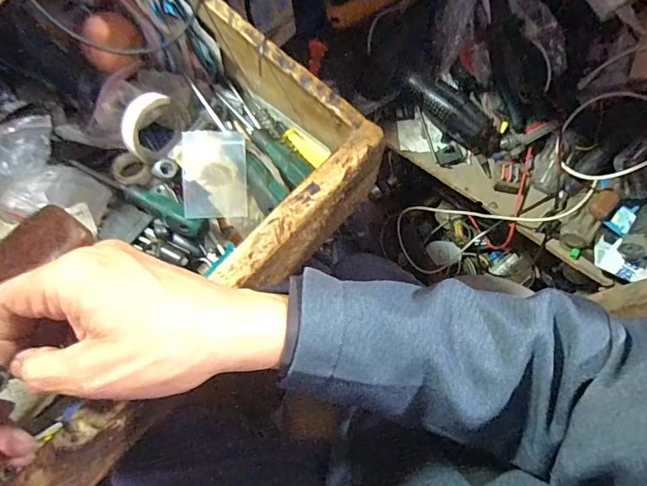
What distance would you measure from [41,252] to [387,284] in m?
0.284

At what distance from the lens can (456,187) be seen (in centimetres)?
60.9

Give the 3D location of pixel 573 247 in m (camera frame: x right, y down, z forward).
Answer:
(0.320, 0.006, 0.568)

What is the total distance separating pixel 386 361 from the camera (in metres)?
0.244

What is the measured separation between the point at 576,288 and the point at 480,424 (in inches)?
22.98

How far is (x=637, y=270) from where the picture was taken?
0.524 metres

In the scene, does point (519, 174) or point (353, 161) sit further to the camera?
point (519, 174)

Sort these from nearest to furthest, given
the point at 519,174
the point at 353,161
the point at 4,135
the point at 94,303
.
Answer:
the point at 94,303
the point at 353,161
the point at 4,135
the point at 519,174

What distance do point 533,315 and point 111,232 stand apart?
34.5 cm

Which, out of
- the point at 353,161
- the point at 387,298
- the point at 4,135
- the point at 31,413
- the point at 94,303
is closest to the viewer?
the point at 94,303

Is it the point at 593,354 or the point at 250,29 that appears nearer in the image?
the point at 593,354

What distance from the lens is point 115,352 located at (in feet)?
0.679

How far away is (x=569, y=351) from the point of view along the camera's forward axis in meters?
0.275

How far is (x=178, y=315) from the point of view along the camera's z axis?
0.214 m

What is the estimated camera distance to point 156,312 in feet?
0.692

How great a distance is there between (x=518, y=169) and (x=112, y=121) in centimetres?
48.6

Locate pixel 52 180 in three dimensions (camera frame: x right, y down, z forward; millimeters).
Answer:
(-243, -56, 392)

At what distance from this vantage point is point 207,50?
38.1cm

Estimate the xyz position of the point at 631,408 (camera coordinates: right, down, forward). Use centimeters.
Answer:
(16.1, 8.6, 23.2)

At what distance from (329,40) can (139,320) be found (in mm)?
551

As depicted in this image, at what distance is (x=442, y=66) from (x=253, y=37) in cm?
36.3

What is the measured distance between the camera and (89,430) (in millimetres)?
265

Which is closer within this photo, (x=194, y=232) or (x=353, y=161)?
(x=353, y=161)
